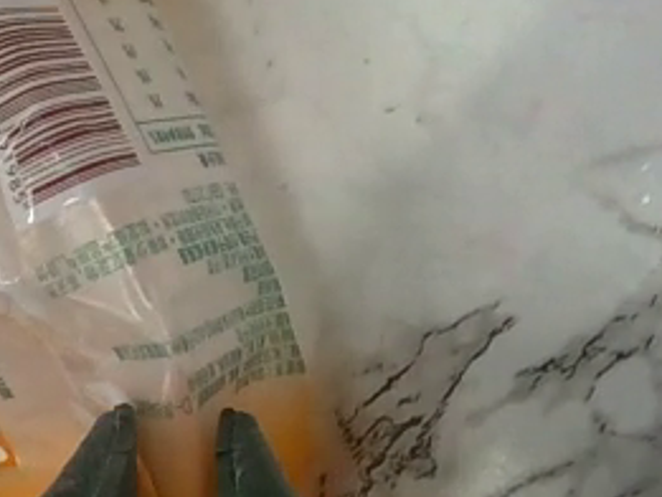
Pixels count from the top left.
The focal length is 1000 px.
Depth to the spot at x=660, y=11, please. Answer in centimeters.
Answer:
13.4
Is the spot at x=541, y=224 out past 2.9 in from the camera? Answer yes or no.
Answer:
yes
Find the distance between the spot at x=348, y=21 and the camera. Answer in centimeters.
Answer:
16.3
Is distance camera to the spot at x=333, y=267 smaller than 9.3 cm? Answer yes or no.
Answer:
no
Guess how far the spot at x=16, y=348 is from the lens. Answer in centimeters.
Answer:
14.9
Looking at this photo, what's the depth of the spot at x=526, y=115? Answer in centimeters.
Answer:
14.6
